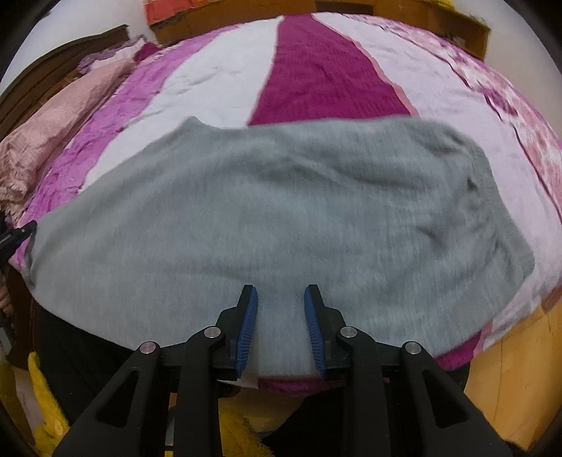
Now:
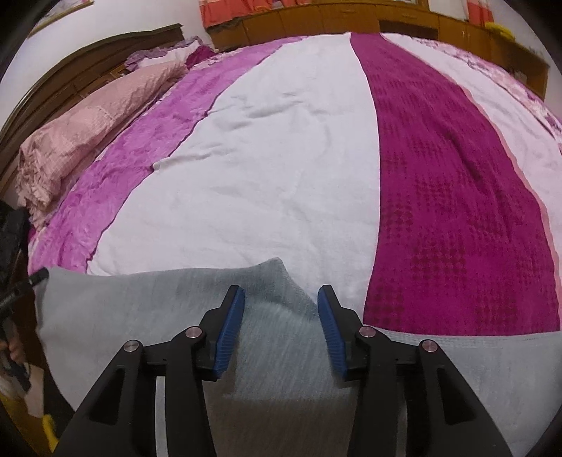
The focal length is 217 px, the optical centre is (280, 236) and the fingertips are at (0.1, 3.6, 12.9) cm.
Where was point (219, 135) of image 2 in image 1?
[169, 99]
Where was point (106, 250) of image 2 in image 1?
[93, 178]
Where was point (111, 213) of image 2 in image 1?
[93, 162]
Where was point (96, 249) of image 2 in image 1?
[84, 183]
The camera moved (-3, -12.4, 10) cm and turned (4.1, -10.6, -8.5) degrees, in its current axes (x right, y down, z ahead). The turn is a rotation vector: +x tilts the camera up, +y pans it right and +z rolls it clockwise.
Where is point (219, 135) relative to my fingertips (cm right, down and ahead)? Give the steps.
Match in image 1: (169, 99)
Lens distortion: too large to triangulate
Depth ≈ 25.3 cm
Right of the camera ≈ -8.0 cm
Down from the camera ≈ -13.1 cm
Offset = (right, down, depth) − fingertips = (-8.0, -13.1, 25.3) − (0.1, 3.6, 12.9) = (-8.1, -16.7, 12.4) cm
Between the fingers? no
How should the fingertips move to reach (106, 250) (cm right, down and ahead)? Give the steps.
Match in image 1: (93, 178)
Lens distortion: too large to triangulate
Depth ≈ 17.9 cm
Right of the camera ≈ -19.0 cm
Down from the camera ≈ 1.5 cm
Offset = (right, down, depth) − fingertips = (-19.0, 1.5, 17.9) − (0.1, 3.6, 12.9) = (-19.1, -2.1, 5.0) cm
Between the fingers? no
